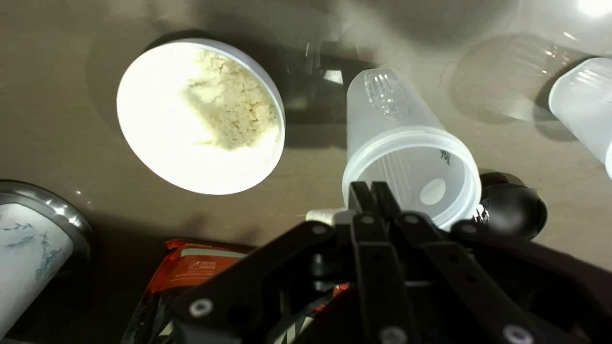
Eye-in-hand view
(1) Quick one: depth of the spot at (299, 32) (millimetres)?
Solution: Approximately 355 mm.
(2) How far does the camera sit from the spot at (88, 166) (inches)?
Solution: Approximately 18.2 in.
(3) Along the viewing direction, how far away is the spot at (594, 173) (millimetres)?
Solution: Approximately 430 mm.
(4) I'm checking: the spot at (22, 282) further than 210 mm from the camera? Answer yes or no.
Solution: Yes.
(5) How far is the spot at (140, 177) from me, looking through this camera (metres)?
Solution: Approximately 0.469 m.
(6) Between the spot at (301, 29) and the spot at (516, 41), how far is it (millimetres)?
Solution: Approximately 215 mm.
